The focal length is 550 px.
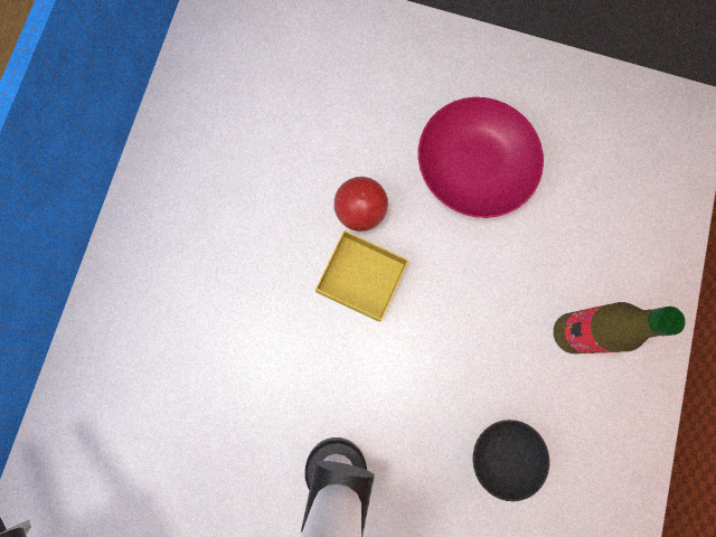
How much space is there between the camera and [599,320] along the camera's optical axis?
0.660 metres

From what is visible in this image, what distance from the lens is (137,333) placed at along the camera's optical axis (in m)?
0.762

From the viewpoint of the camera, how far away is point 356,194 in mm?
740

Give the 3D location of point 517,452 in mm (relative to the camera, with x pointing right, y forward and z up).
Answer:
(221, 757, -255)

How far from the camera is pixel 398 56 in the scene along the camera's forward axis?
856 mm

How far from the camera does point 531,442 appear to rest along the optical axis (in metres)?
0.749

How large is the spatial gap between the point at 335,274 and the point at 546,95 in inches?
17.20

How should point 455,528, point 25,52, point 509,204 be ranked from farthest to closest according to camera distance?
point 509,204 > point 455,528 > point 25,52

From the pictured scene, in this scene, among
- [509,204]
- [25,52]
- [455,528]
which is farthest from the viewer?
[509,204]

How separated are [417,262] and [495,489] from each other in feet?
1.071

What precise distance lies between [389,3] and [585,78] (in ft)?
1.091

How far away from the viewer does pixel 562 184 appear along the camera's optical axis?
0.833 m

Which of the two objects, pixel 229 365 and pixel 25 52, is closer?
pixel 25 52

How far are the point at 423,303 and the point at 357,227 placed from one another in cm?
14.7

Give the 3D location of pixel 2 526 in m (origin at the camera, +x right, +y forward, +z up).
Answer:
(-0.273, 0.421, -0.198)

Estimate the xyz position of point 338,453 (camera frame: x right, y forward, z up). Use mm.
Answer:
(-26, 715, -242)

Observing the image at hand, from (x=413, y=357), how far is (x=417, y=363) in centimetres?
1.0

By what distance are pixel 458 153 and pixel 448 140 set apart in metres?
0.025

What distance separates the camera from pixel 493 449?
0.756 m

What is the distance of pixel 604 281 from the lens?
0.810m

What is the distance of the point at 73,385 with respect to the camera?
0.746 metres

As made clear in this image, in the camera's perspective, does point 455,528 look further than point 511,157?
No
